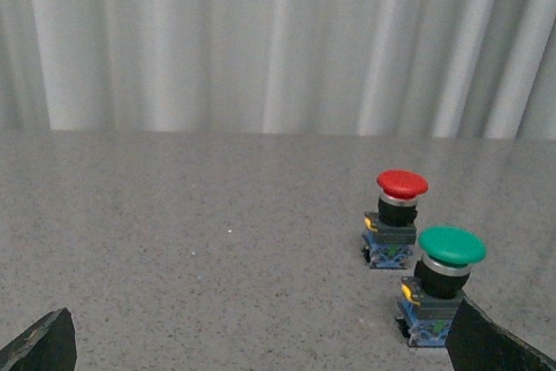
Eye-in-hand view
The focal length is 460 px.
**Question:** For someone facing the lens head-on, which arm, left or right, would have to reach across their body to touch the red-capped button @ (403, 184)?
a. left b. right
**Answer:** b

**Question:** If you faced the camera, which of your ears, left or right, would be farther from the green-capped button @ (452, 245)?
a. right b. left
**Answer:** a

